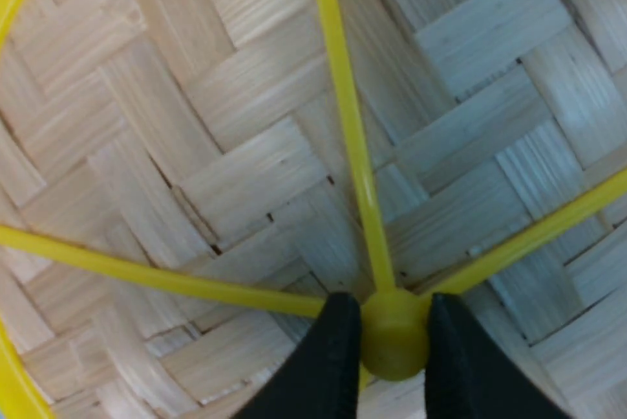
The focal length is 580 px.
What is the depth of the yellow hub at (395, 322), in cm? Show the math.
Physical size ≈ 1.9 cm
Endpoints: (395, 289), (395, 381)
Size in pixels = 381 - 289 = 92 px
Distance = focal length * physical size / size in pixels = 580 * 1.9 / 92 = 12.0 cm
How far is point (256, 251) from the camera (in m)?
0.133
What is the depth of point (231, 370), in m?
0.140
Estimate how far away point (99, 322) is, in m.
0.140
